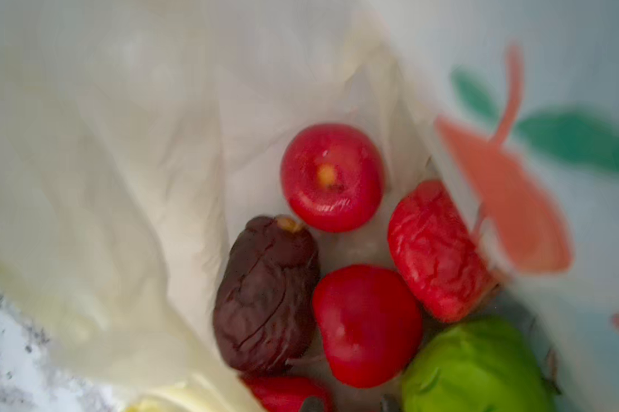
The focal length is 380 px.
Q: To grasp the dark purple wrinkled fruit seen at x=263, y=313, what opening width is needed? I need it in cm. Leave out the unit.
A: 4.9
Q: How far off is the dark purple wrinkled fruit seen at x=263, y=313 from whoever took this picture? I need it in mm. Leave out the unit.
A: 194
